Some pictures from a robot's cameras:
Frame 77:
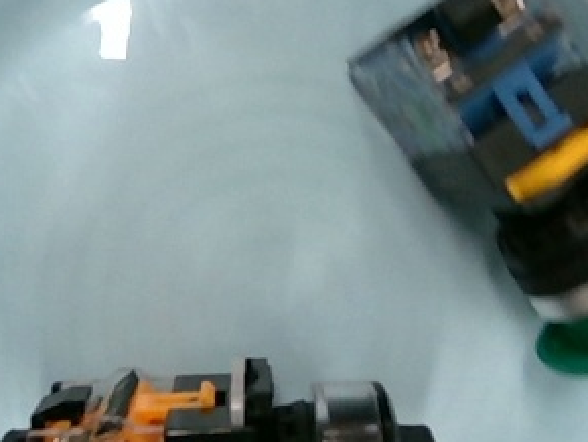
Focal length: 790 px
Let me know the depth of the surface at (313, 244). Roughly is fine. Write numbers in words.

seventeen centimetres

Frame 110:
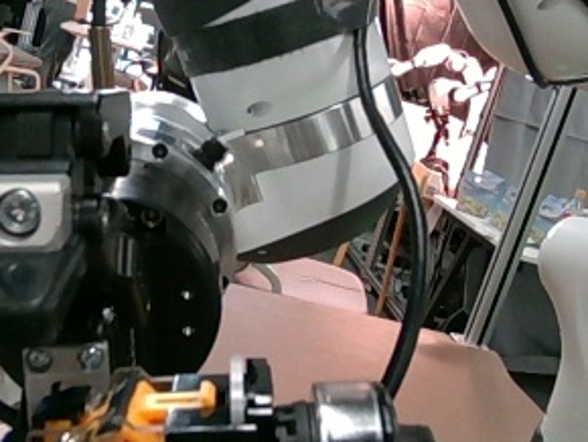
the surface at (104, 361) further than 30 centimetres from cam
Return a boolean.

false

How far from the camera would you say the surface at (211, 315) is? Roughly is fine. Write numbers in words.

thirty-one centimetres

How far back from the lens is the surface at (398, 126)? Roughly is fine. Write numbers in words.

forty-one centimetres

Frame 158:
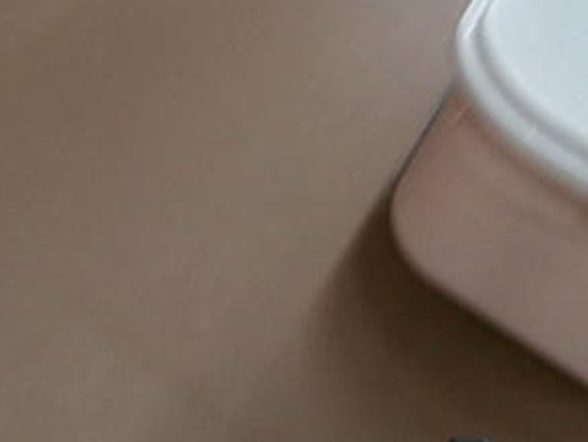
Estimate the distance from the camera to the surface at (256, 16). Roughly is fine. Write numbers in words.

fifty-six centimetres

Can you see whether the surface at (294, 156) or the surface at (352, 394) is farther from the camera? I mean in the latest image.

the surface at (294, 156)

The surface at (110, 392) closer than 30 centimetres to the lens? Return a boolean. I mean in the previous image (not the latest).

true

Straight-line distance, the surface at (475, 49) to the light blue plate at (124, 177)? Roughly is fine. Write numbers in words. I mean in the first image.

eight centimetres

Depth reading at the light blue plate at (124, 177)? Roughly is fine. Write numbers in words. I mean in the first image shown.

seventeen centimetres

